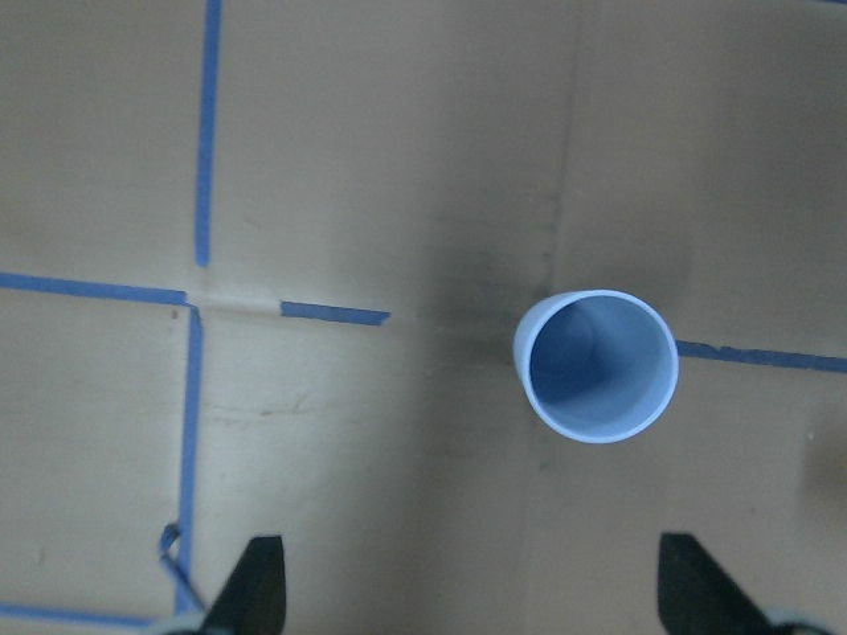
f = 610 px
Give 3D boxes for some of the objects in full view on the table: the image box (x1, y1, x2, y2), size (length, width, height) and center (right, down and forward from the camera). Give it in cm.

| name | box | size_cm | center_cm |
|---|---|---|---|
| light blue cup | [513, 290, 679, 443] | [8.1, 7.7, 10.5] | [8.9, 2.1, 36.0] |

